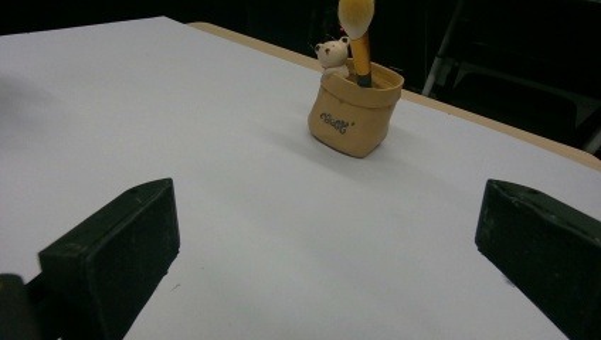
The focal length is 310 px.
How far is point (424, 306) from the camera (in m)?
0.197
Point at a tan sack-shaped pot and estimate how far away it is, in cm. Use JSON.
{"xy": [352, 112], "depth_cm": 28.8}
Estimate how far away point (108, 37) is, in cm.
51.5
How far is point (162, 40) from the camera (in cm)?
53.2
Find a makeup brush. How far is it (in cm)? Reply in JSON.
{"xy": [359, 21], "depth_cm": 19.5}
